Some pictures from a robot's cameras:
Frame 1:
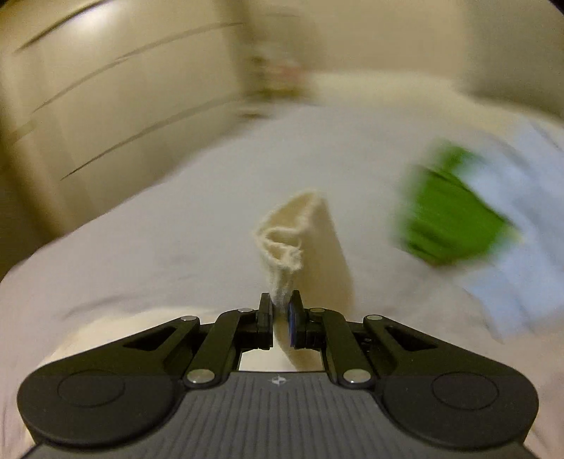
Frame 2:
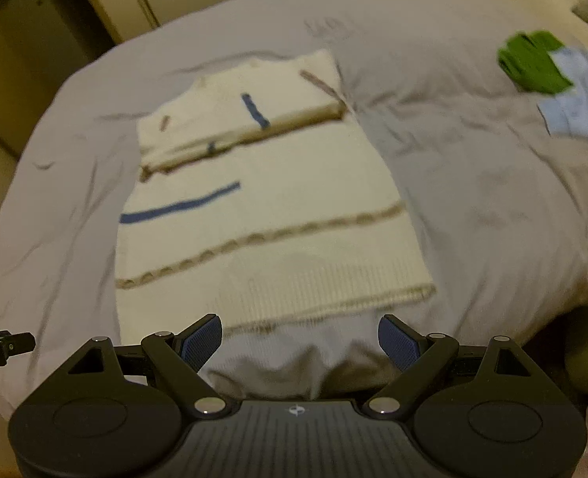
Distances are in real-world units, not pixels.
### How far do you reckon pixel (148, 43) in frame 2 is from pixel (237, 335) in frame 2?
The actual distance between pixel (148, 43) in frame 2 and pixel (237, 335) in frame 2 is close to 44 inches.

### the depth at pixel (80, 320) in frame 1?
From the lens, pixel (80, 320) in frame 1 is about 17 inches away.

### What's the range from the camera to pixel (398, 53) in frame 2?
Pixel (398, 53) in frame 2 lies at roughly 19 inches from the camera.

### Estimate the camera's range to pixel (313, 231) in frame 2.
Looking through the camera, pixel (313, 231) in frame 2 is about 15 inches away.

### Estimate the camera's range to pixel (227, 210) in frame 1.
The image puts pixel (227, 210) in frame 1 at a depth of 24 inches.

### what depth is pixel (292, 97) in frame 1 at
The depth of pixel (292, 97) in frame 1 is 51 inches.

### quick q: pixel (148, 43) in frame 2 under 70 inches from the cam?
yep

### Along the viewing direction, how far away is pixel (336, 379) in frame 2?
Relative to the camera, pixel (336, 379) in frame 2 sits at a depth of 12 inches.

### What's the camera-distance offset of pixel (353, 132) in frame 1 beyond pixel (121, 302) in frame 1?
The extra depth of pixel (353, 132) in frame 1 over pixel (121, 302) in frame 1 is 12 inches.

